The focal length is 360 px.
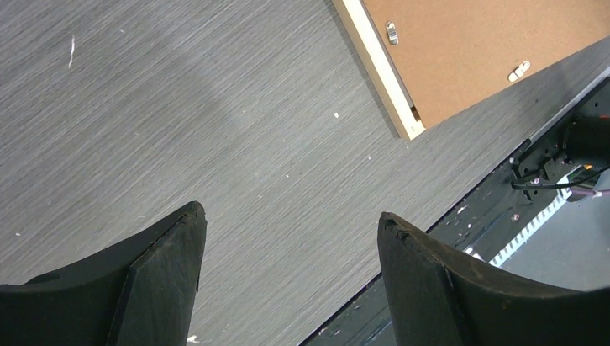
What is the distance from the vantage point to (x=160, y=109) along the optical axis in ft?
1.052

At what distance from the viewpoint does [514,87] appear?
454 mm

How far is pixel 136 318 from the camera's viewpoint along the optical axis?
8.4 centimetres

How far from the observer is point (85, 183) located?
0.313 metres

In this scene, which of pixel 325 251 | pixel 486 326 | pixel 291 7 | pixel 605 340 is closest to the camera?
pixel 605 340

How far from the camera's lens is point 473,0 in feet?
1.152

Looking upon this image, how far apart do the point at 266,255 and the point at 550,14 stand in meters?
0.369

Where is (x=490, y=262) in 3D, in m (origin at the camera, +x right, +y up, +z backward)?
(0.254, -0.122, -0.499)

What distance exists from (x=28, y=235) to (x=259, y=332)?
0.245 metres

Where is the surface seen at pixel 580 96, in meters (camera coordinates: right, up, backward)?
(0.377, 0.105, -0.495)

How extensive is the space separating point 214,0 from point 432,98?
9.31 inches

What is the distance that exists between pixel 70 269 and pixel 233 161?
27.5 centimetres

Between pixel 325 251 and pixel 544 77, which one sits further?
pixel 544 77

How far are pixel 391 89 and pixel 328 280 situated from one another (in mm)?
225

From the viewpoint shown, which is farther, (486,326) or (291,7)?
(291,7)

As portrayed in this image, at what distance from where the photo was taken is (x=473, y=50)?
365 mm

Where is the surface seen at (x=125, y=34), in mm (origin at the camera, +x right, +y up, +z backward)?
(-150, 116, -298)

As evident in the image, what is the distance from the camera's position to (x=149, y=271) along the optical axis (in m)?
0.090

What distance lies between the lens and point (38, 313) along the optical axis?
2.04 inches

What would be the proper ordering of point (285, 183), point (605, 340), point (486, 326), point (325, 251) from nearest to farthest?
point (605, 340), point (486, 326), point (285, 183), point (325, 251)

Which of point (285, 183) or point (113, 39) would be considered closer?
point (113, 39)

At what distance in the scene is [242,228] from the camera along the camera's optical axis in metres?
0.372

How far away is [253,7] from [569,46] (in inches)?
12.18
